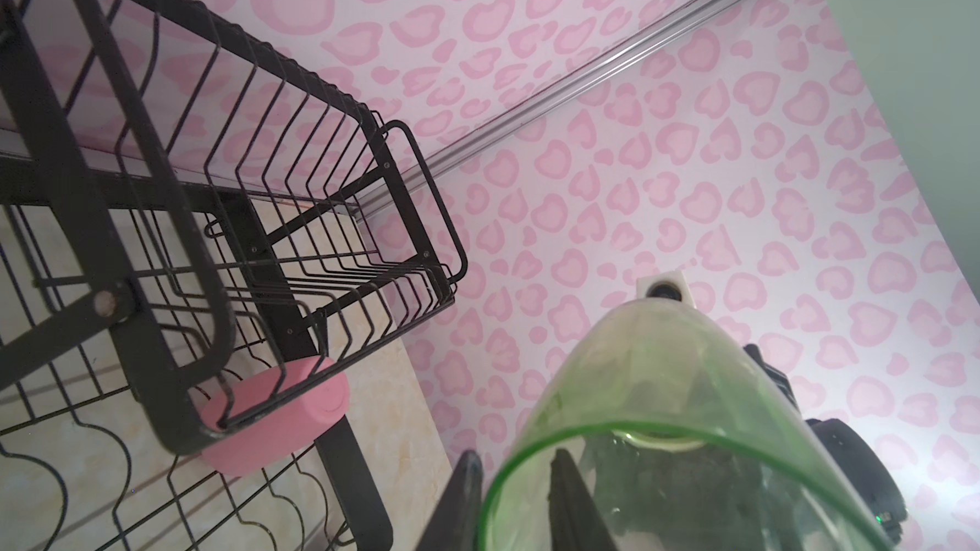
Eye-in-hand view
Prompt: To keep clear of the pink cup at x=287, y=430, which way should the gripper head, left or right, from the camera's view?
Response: Right.

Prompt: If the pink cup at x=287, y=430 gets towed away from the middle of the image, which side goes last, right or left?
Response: Right.

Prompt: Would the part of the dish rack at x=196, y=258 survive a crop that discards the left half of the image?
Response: No.

